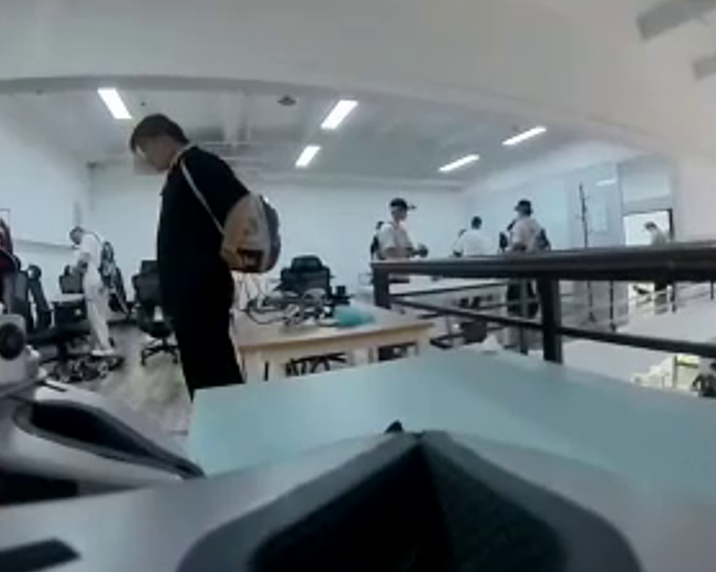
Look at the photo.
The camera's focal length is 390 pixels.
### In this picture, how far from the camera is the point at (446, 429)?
0.65 m

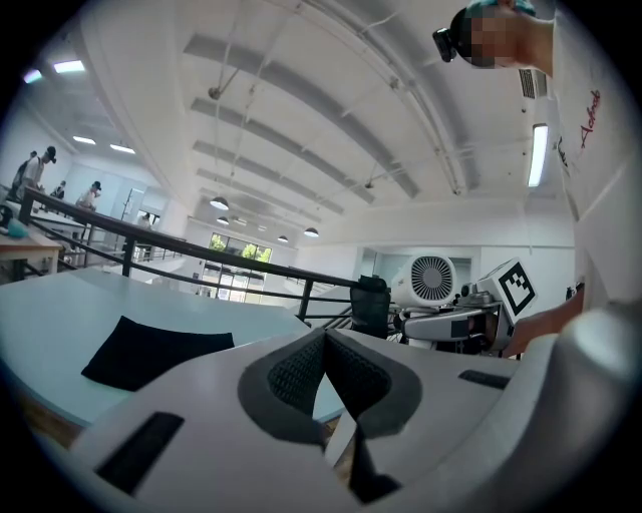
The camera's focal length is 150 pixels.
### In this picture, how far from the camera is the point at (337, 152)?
3.27 m

